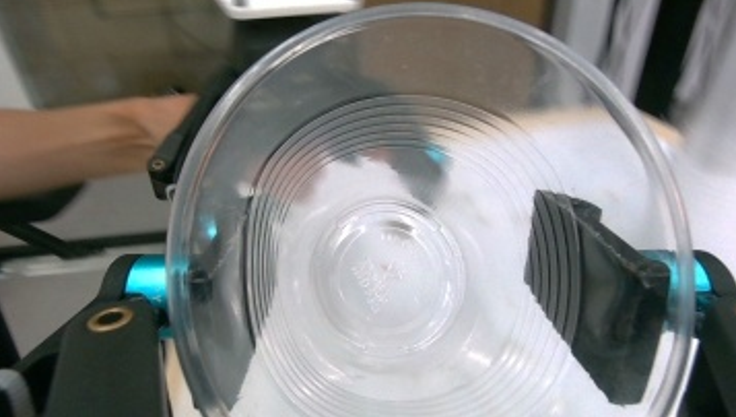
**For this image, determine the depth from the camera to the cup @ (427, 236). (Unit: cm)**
13.0

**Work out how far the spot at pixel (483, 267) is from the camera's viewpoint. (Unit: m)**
0.124

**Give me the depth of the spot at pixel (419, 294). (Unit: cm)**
12.1

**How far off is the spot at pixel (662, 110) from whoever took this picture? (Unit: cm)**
134.7

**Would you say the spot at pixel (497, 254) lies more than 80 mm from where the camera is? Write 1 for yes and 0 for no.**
1

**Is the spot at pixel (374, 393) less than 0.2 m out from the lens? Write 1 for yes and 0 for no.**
1

